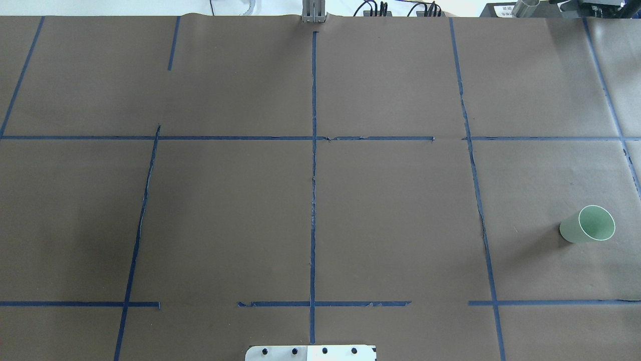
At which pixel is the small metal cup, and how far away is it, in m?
(523, 9), 1.074 m
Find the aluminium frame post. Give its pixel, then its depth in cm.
(313, 11), 99.0 cm
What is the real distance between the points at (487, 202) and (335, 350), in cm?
49.1
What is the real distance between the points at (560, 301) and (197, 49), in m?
1.106
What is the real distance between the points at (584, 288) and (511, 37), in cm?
70.6
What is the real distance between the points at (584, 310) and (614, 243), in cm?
18.0
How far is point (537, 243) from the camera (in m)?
0.809
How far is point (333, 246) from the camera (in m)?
0.802
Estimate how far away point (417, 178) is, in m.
0.863
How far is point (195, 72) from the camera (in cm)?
96.7
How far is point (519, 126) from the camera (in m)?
0.915
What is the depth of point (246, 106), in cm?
93.1
